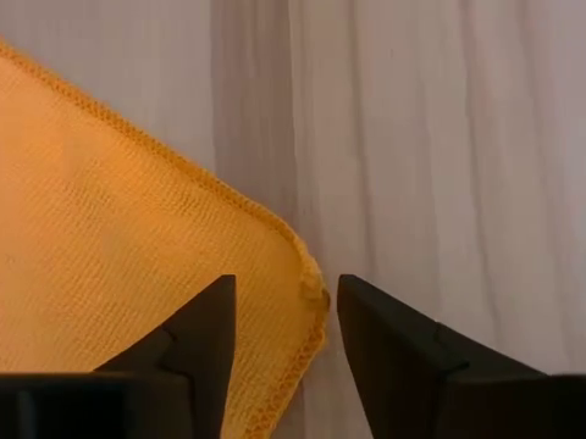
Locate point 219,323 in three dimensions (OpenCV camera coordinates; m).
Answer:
(-0.015, 0.021, 0.077)

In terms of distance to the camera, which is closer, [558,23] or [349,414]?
[349,414]

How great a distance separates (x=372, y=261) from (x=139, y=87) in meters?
0.098

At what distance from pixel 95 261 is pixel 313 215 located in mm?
72

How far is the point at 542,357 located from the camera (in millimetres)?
135

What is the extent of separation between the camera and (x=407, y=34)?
0.477 feet

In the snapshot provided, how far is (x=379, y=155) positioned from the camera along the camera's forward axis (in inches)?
5.43

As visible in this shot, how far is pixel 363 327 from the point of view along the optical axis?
0.292ft

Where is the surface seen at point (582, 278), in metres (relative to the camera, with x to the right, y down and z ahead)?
(0.096, 0.020, 0.140)

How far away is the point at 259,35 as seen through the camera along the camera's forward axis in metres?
0.139

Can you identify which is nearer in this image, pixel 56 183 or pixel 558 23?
pixel 56 183

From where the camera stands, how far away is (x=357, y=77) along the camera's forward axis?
14.1 centimetres

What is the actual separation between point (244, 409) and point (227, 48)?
0.392 feet

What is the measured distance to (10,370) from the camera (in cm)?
11.5

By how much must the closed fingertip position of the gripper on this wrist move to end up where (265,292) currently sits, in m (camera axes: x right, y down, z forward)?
(-0.009, 0.004, 0.016)

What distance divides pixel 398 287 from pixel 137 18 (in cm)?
12.8

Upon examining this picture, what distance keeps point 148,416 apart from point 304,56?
0.128 m

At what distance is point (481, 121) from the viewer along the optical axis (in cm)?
14.4

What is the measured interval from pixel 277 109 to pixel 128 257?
70 millimetres

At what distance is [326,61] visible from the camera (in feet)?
0.460

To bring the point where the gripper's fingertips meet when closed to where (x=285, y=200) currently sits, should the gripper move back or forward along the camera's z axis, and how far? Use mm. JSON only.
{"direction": "forward", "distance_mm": 22}

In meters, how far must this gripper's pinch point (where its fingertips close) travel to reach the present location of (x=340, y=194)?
0.040

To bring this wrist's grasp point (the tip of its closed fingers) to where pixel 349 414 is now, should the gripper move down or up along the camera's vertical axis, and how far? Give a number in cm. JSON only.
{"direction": "down", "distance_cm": 4.2}

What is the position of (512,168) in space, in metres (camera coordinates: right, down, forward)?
(0.075, -0.017, 0.143)
